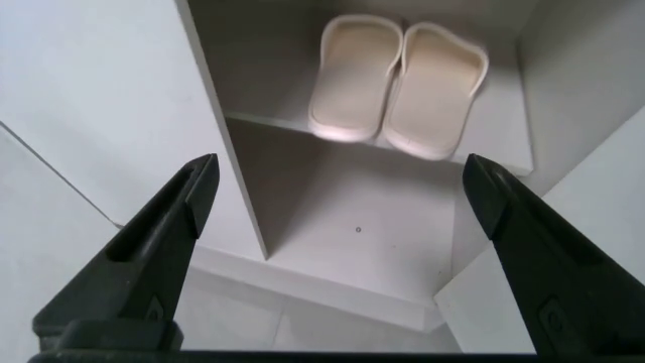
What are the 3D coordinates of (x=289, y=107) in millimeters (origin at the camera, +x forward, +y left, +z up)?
(387, 38, 85)

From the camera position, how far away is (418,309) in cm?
45.3

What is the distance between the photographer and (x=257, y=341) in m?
0.56

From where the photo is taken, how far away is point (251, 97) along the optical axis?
393 millimetres

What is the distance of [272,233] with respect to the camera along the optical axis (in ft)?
1.70

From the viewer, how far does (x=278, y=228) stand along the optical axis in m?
0.52

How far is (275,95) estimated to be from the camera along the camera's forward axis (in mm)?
397

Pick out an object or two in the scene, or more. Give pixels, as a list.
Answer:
- bottom shelf (352,232)

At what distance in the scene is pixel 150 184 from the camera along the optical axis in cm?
29.0

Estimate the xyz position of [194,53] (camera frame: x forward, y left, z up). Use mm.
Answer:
(176, 69, 68)

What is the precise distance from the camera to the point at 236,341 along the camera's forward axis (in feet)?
1.86
